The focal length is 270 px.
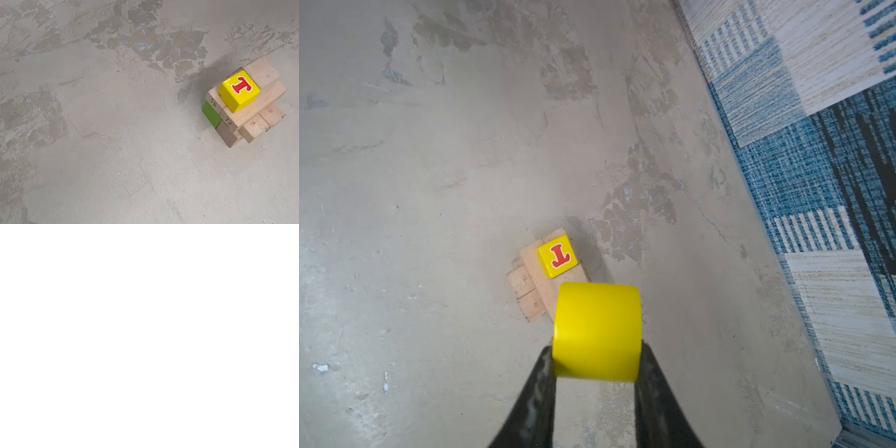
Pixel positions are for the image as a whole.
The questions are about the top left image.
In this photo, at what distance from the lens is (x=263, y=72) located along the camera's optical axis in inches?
11.44

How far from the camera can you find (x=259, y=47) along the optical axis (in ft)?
1.332

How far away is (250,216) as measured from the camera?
298mm

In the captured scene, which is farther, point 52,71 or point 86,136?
point 52,71

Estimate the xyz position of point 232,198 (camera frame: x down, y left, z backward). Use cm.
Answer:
(9.5, -9.6, -30.8)

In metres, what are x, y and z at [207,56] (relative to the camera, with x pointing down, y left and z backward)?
(-0.072, -0.081, -0.396)

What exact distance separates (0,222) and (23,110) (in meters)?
0.132

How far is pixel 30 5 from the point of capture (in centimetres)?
42.8

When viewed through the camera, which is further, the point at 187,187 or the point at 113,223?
the point at 187,187

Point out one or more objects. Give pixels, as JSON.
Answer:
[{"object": "green brick", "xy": [211, 113]}]

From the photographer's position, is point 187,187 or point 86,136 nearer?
point 187,187

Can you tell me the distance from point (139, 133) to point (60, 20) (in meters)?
0.206

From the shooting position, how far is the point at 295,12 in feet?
1.433

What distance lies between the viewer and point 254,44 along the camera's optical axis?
0.408 m

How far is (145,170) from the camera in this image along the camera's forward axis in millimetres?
319

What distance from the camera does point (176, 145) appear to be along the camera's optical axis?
0.334m

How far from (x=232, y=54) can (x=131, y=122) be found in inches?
6.84

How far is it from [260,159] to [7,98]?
0.331 meters
